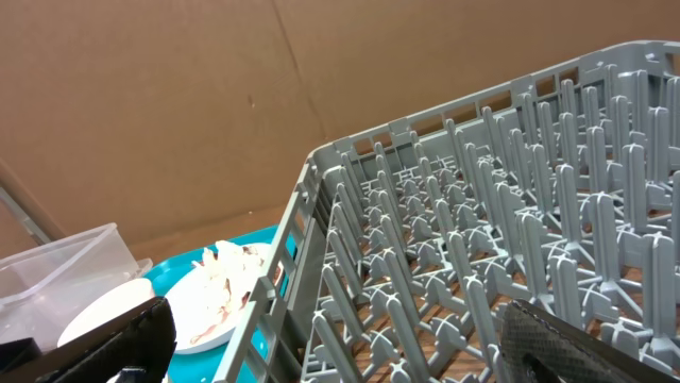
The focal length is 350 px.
Operator: What distance is point (318,63) from the camera at?
Robot: Looks like 0.557 m.
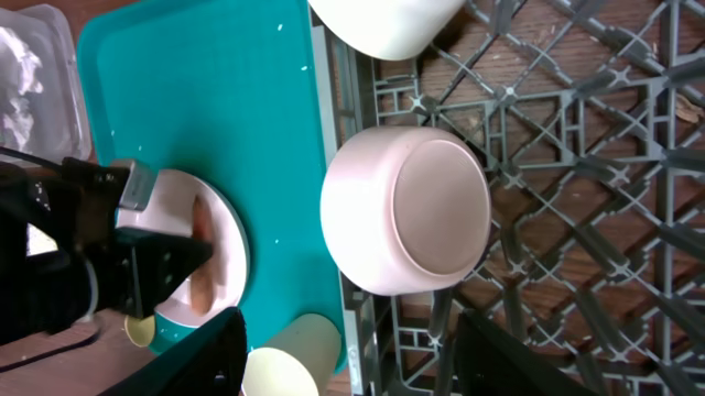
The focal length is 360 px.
Operator: What distance is point (104,44) from the camera at?
Robot: Looks like 0.410 m.
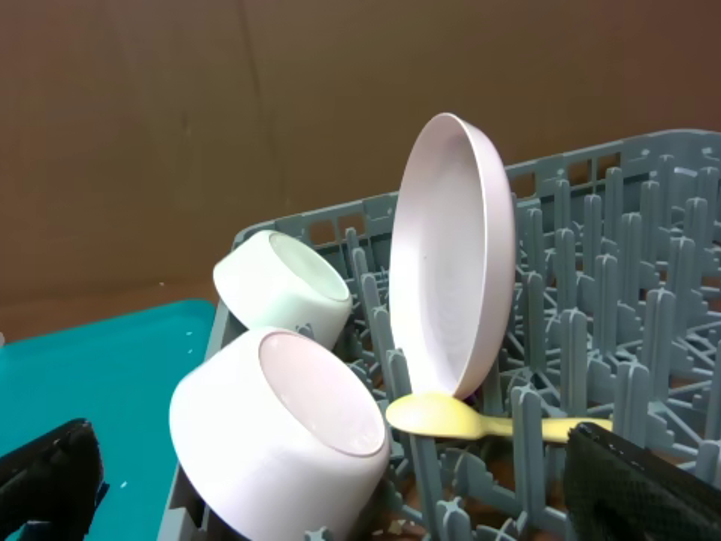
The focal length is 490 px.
Operator: What distance is point (491,125) from the camera at?
Robot: Looks like 0.563 m.
